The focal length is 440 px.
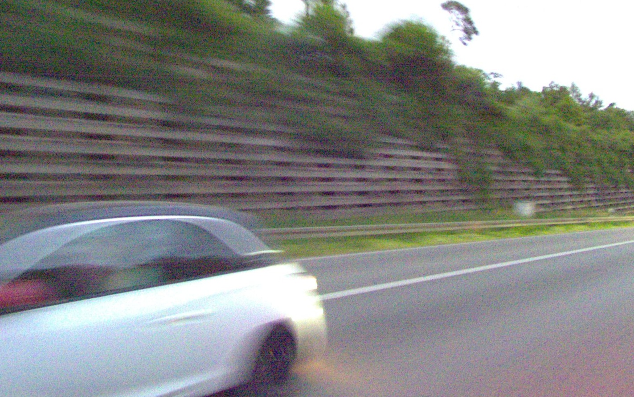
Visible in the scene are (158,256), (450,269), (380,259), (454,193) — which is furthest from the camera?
(454,193)

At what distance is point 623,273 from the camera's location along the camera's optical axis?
9894mm

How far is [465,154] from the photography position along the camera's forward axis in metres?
28.2

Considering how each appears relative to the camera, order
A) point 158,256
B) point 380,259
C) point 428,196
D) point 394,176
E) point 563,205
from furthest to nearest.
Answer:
point 563,205 → point 428,196 → point 394,176 → point 380,259 → point 158,256

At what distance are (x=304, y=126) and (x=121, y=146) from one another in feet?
24.2

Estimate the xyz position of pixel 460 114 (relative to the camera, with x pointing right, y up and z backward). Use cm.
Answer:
(891, 502, -2829)

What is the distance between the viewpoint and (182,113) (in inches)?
588

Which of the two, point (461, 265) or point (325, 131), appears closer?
point (461, 265)

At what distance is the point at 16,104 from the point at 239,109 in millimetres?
7508

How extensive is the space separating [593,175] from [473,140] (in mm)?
22620

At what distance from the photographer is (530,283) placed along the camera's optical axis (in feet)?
27.6

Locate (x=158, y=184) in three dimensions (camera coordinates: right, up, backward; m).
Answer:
(-5.14, 0.42, -14.02)

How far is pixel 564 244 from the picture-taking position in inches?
664

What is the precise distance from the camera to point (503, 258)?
12402 millimetres

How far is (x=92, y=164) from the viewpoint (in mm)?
12716

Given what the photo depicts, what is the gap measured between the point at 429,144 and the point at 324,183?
888 cm

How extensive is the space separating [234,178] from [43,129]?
21.3ft

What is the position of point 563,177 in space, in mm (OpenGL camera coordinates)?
(21296, 1731, -39665)

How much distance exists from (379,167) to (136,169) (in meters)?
12.3

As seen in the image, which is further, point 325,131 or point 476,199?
point 476,199

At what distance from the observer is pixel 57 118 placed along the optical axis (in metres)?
12.4

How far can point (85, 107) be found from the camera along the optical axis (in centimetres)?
1288

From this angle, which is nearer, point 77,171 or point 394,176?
point 77,171
